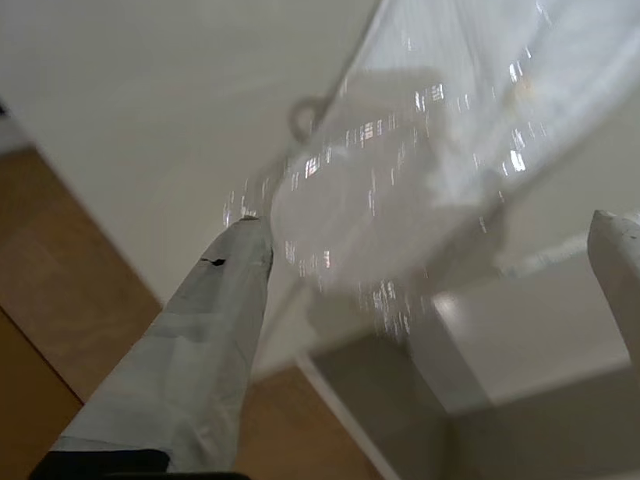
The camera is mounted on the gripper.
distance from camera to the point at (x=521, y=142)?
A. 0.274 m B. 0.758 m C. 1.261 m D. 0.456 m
A.
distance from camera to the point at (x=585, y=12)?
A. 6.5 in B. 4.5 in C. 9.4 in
C.
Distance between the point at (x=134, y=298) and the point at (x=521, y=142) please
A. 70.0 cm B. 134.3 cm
B.
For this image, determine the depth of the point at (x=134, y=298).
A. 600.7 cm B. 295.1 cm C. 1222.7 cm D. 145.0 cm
D.
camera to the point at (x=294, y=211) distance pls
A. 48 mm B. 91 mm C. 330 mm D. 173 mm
C.
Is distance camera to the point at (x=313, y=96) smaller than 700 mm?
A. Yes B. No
A.
